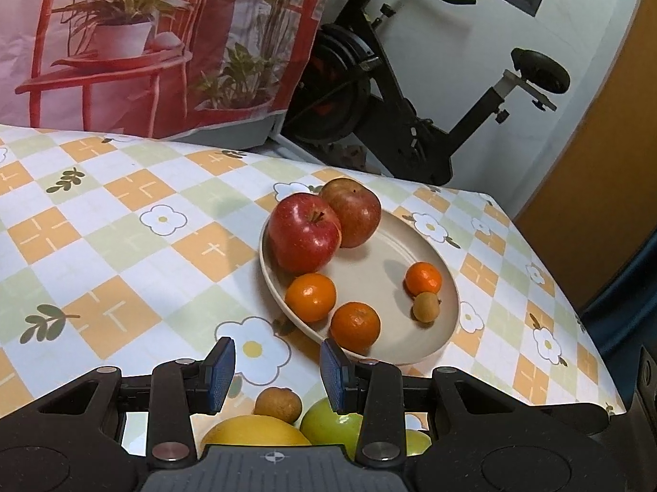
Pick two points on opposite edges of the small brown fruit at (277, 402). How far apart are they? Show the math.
Real size ≈ 2.9 cm
Edge pixels: (257, 397), (302, 409)
Apparent size = √((302 - 257)² + (409 - 397)²) = 47 px
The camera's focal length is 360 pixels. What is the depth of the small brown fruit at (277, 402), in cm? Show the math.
Distance = focal length × real size / apparent size = 360 × 2.9 / 47 = 22.2 cm
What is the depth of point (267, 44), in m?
0.964
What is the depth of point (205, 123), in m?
1.026
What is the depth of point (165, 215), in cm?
32.4
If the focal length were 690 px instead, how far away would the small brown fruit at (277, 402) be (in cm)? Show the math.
Distance = focal length × real size / apparent size = 690 × 2.9 / 47 = 42.6 cm
